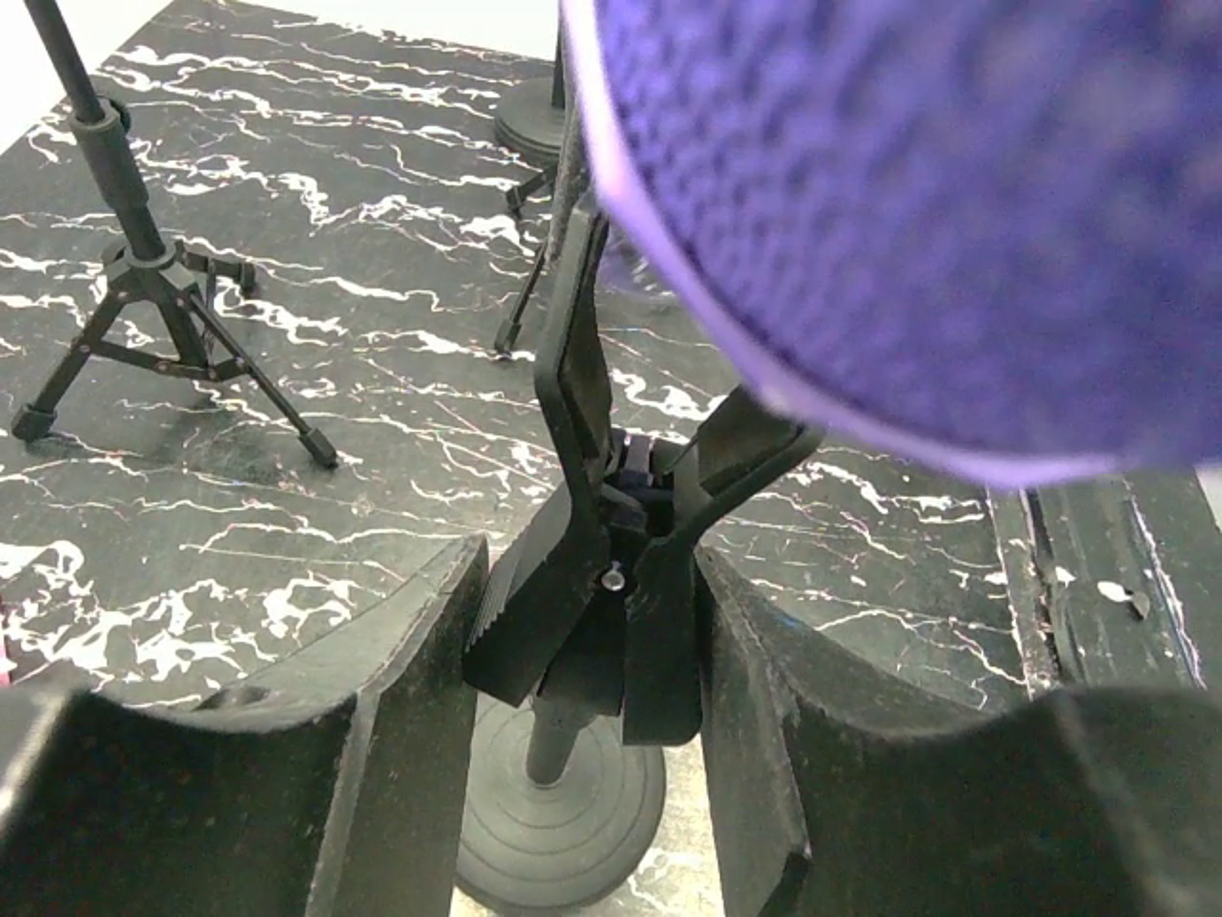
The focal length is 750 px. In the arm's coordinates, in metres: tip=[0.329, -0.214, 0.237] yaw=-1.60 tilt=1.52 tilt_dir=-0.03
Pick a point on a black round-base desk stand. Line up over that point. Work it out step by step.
Black round-base desk stand: pixel (562, 816)
Going straight down, the gripper lands at: (587, 556)
Gap right in the image ≈ 0.011 m, after correcting for the viewing angle (in raw pixels, the point is left of the landing spot)
Gap up in the image ≈ -0.006 m
Image right, in the arm's axes = (cos(yaw), sin(yaw)) = (cos(-1.60), sin(-1.60)) = (-0.029, -1.000)
Image up, in the arm's axes = (-sin(yaw), cos(yaw)) = (1.000, -0.029)
Move = gap right × image right + gap up × image up = 0.011 × (-0.029, -1.000) + (-0.006) × (1.000, -0.029) = (-0.006, -0.011) m
Target = tip + move = (0.329, -0.214) + (-0.006, -0.011) = (0.323, -0.225) m
Length of the move = √((-0.006)² + (-0.011)²) = 0.013 m
Lined up before moving (within 0.02 m)? 0.013 < 0.02, so yes
